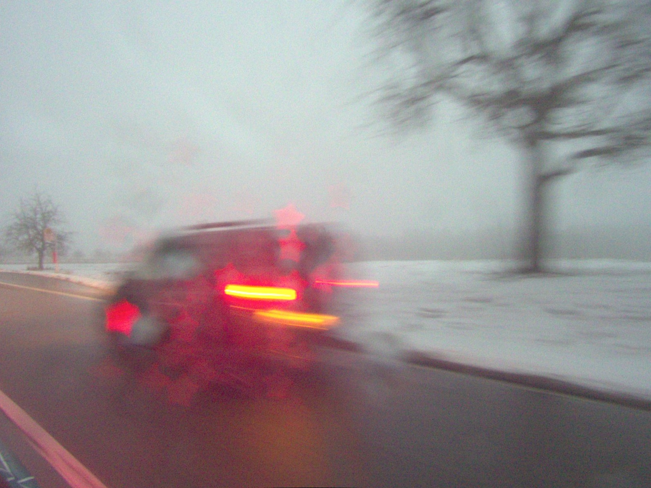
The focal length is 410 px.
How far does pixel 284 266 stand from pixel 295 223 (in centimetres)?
45

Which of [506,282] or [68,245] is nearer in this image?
[506,282]

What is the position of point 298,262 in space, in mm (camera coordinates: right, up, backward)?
(-254, -171, -3736)

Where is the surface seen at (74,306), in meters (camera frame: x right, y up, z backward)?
(-7.56, -1.82, -12.02)

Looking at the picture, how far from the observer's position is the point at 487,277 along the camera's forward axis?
31.4ft

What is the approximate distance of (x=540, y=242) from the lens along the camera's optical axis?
8.98 m

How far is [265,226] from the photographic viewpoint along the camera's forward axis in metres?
4.08

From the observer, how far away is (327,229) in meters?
3.70

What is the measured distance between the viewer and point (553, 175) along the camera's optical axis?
30.3 feet

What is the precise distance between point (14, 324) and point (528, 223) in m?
11.8

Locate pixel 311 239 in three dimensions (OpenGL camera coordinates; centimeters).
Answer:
(-13, 4, -371)

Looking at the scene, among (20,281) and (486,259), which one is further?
(20,281)

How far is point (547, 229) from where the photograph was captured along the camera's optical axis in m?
9.01

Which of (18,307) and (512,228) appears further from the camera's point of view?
(18,307)

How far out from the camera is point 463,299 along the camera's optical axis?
8624 millimetres

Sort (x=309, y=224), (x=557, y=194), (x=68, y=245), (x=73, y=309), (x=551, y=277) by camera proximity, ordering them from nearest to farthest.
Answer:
(x=309, y=224)
(x=551, y=277)
(x=557, y=194)
(x=73, y=309)
(x=68, y=245)

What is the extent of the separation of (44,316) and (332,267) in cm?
979

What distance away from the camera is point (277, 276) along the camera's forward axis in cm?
364

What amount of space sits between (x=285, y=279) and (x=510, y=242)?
7.09 metres

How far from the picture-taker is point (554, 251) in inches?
351

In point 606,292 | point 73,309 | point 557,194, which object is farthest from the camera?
point 73,309

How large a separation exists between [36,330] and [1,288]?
47.8ft

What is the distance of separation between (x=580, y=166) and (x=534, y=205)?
127 centimetres
